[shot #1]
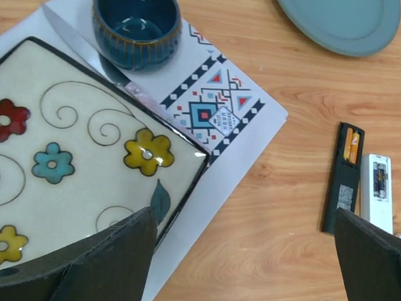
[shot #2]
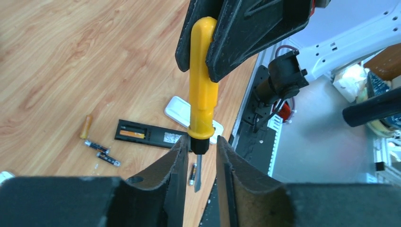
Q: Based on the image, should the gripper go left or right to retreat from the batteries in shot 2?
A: Right
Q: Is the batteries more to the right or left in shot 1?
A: Right
